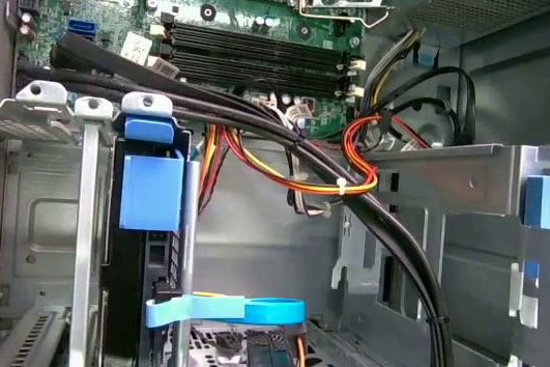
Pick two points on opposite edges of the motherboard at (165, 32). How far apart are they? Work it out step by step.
True span ~ 24.3 cm
Endpoints: (19, 31), (360, 34)
Span in pixels = sqrt((360 - 19)**2 + (34 - 31)**2) = 341 px
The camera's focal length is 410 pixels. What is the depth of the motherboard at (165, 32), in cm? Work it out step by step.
Distance = focal length * true span / span in pixels = 410 * 24.3 / 341 = 29.2 cm
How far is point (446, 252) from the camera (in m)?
0.231
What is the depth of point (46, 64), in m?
0.260
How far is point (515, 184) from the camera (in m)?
0.191
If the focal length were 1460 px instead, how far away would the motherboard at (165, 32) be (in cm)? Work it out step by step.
Distance = focal length * true span / span in pixels = 1460 * 24.3 / 341 = 104.0 cm
